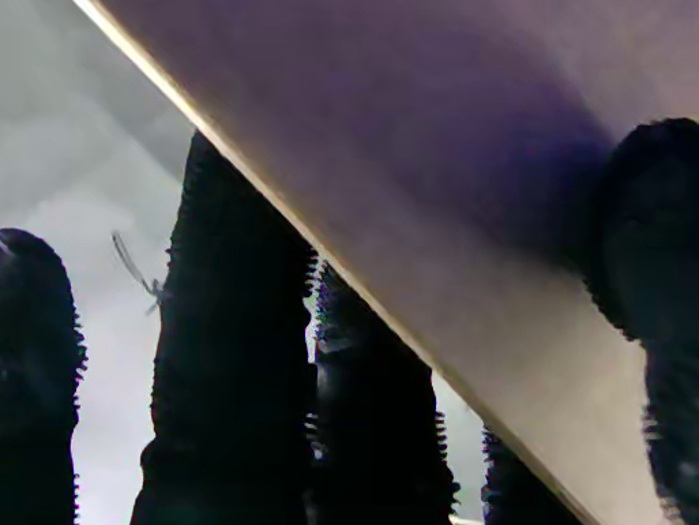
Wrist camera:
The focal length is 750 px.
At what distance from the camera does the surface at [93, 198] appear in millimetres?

The surface at [93, 198] is at a depth of 536 mm.

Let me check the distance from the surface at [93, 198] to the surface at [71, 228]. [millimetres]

As the crow flies, the surface at [93, 198] to the surface at [71, 228] is 27 mm.

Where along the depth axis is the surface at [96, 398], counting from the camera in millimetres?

Looking through the camera, the surface at [96, 398] is about 563 mm away.

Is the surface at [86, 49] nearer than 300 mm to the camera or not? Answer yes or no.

No.

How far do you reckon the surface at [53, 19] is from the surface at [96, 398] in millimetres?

The surface at [96, 398] lies at a distance from the surface at [53, 19] of about 276 mm.

